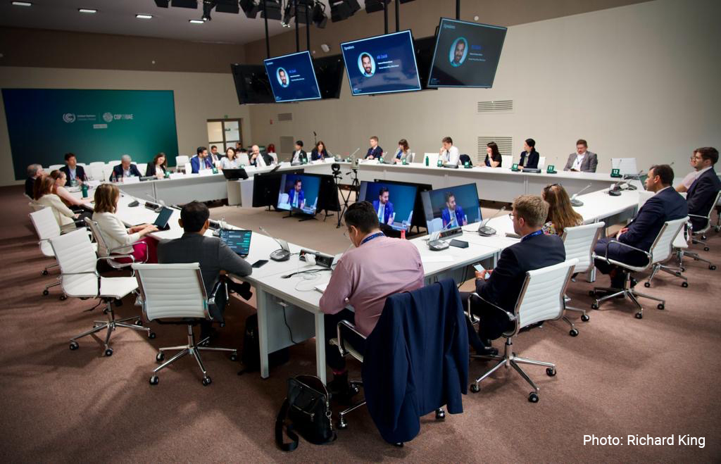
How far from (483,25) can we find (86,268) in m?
4.58

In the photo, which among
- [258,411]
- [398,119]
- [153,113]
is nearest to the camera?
[258,411]

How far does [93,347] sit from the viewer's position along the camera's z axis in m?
3.94

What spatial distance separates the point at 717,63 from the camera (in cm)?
780

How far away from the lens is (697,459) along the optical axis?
2533 millimetres

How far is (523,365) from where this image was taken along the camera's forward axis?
3.57 meters

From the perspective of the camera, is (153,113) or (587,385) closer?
(587,385)

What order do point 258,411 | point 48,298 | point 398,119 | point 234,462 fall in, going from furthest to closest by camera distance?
point 398,119, point 48,298, point 258,411, point 234,462

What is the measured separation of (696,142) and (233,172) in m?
8.24

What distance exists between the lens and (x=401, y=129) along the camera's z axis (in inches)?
491

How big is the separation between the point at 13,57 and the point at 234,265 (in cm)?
1432

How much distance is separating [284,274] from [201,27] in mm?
12869

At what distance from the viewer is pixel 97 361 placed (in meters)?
3.72

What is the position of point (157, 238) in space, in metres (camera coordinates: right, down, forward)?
(-1.97, 0.06, 4.69)

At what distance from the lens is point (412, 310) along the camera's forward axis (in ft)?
7.77

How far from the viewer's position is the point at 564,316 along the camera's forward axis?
435 centimetres

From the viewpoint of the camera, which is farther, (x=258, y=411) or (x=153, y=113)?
(x=153, y=113)

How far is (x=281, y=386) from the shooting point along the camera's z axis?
10.8 ft

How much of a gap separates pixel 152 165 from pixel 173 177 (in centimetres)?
60

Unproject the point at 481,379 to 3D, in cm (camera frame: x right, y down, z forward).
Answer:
(79, 97, 318)

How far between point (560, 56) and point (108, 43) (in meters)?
12.9

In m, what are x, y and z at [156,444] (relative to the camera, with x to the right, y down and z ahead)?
(-1.15, 1.20, 2.74)

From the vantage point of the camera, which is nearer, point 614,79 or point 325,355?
point 325,355
